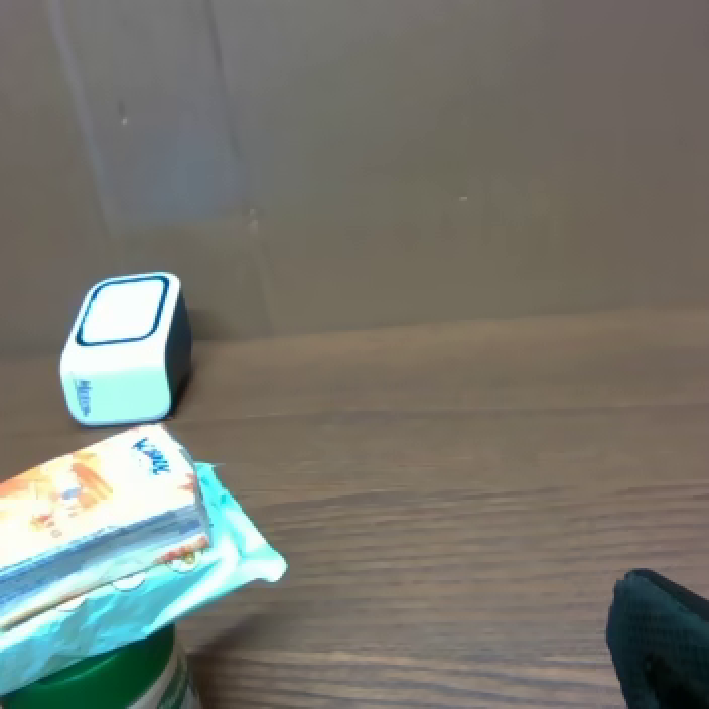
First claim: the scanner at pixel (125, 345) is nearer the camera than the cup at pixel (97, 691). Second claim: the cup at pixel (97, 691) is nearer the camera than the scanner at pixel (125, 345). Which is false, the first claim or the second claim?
the first claim
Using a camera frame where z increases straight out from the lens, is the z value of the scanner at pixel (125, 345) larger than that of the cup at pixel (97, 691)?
yes
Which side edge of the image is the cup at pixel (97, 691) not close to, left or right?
right
